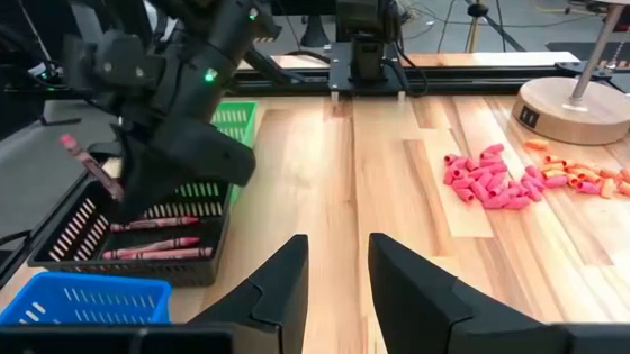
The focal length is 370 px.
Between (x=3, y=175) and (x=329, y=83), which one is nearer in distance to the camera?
(x=329, y=83)

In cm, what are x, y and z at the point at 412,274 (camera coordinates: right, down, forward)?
(2.0, 2.1, 7.7)

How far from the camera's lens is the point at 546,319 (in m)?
0.291

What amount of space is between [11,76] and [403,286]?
2.592 ft

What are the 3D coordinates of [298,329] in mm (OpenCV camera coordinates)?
(-3, 32, 77)

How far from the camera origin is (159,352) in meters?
0.034

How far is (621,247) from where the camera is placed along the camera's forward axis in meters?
0.345

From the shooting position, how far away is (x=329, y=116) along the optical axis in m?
0.559

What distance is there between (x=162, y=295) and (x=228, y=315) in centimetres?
22.6

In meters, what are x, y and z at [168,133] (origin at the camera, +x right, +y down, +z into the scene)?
(-0.092, -0.027, 0.226)

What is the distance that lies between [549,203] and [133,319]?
42.0cm

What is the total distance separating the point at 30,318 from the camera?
0.262 meters

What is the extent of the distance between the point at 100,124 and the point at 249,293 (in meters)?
2.460

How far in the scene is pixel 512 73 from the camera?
2.013ft

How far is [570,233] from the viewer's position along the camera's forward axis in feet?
1.184

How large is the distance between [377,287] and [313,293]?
0.770 feet

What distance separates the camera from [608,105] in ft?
1.593

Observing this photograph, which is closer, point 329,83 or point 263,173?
point 263,173

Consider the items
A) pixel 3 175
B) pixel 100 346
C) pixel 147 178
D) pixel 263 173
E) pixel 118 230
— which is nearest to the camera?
pixel 100 346

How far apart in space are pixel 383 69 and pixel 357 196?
0.274 m

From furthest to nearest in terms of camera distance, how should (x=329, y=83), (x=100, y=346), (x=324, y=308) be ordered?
1. (x=329, y=83)
2. (x=324, y=308)
3. (x=100, y=346)

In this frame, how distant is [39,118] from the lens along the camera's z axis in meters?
2.162

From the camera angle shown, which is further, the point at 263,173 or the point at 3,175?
the point at 3,175
